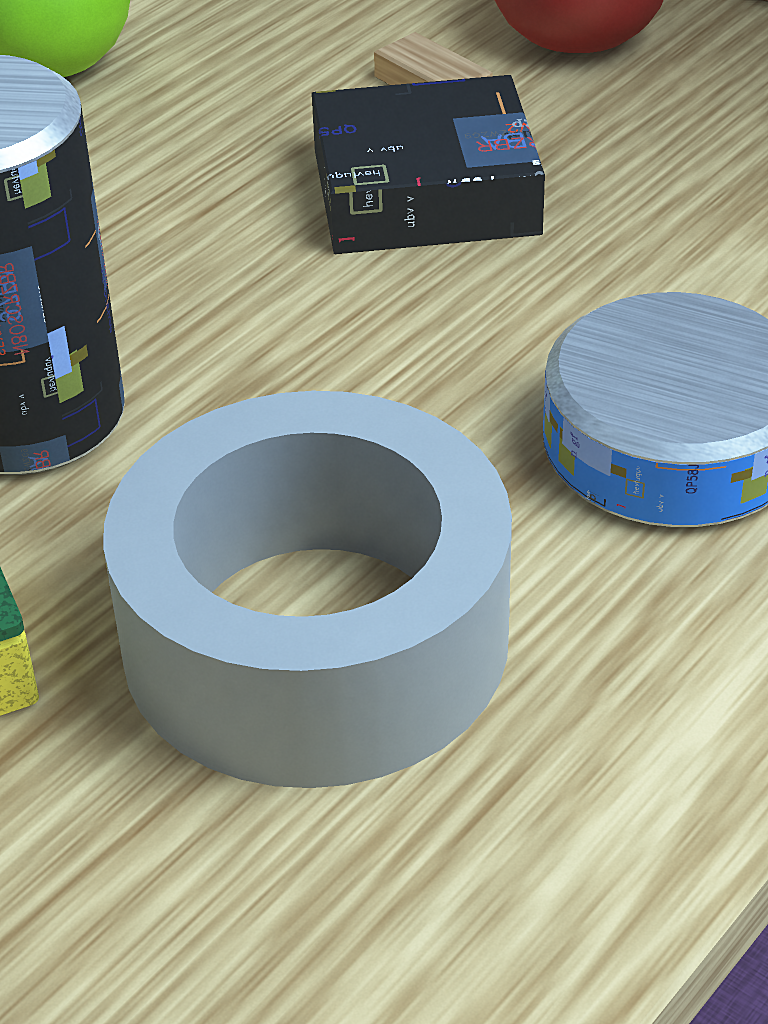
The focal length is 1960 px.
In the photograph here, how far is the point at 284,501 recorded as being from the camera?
1.960 feet

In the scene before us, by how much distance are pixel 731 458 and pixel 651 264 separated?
0.147m

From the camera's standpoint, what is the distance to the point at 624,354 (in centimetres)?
62.5

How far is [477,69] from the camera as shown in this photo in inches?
31.44

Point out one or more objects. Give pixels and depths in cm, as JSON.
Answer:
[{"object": "can", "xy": [662, 409], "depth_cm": 60.4}]

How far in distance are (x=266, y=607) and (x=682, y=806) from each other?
0.464 feet

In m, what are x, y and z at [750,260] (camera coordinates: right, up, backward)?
(0.135, 0.093, -0.720)

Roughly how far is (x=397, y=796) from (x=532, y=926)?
0.183 ft

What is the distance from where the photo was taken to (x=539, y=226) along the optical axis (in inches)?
28.80

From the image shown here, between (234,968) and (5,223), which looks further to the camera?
(5,223)

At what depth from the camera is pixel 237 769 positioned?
21.38 inches

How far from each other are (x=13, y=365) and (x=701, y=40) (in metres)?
0.376

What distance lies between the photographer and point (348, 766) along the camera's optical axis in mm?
538

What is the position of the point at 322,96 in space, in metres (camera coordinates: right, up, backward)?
(-0.024, 0.161, -0.759)

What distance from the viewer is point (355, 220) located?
2.360 feet

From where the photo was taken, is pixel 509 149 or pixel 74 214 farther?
pixel 509 149

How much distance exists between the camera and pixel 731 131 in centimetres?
78.5

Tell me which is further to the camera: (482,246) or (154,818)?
(482,246)
